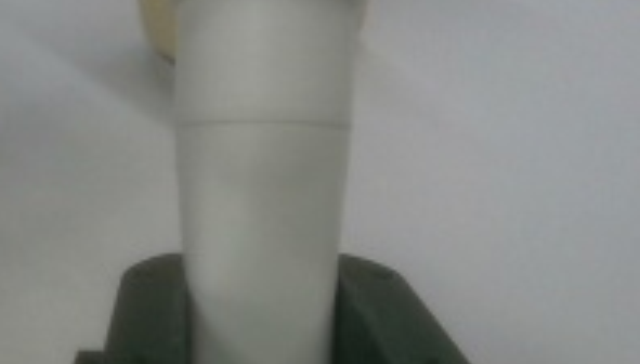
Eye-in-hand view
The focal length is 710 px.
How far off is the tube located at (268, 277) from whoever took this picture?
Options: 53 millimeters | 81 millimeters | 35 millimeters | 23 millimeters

81 millimeters

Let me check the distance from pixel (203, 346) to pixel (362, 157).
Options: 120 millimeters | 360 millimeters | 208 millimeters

208 millimeters

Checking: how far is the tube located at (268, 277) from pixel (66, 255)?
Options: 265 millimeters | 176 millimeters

176 millimeters

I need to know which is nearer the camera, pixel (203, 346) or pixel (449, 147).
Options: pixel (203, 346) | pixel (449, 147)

pixel (203, 346)

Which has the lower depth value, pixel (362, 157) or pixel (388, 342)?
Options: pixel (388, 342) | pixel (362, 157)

pixel (388, 342)

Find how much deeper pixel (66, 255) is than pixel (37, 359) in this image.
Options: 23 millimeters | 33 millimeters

33 millimeters

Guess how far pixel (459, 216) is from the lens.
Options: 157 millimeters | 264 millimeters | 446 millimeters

264 millimeters

